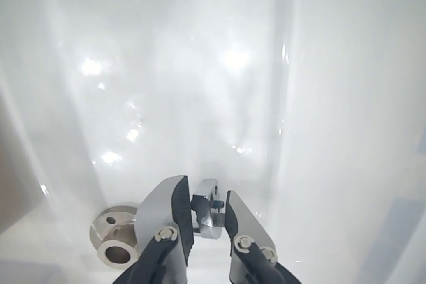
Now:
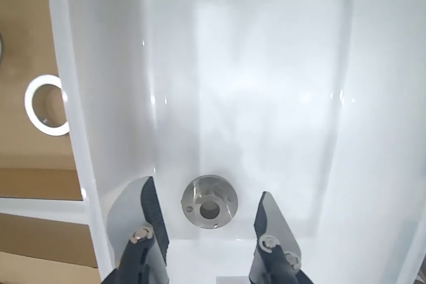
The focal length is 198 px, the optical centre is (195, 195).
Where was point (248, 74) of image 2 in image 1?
[136, 71]
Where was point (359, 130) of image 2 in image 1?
[316, 140]
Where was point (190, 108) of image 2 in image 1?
[68, 128]
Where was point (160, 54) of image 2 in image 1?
[3, 57]
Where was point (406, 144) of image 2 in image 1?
[387, 153]
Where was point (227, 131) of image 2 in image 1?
[127, 155]
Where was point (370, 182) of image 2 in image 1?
[332, 204]
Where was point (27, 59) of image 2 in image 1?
out of view
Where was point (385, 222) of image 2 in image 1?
[352, 247]
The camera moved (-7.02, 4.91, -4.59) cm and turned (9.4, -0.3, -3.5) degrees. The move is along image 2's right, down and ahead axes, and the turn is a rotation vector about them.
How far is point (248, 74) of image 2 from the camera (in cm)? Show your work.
In image 1: (136, 71)
Lens distortion: small
Without the rotation = (136, 71) rotated by (-9.4, 0.3, 3.5) degrees = (148, 110)
Shift in x = 148 - 248 = -100 px
Pixels from centre = 148 - 195 = -47 px
Depth = (focal length * move right - pixels from centre * move ahead) / shift = (198 * (-7.02) - (-47) * (-4.59)) / (-100) = (-1389.96 - 215.73) / (-100) = -1605.69 / (-100) = 16.1 cm
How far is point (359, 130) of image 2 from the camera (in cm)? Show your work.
In image 1: (316, 140)
Lens distortion: too large to triangulate
Depth ~ 17.1 cm
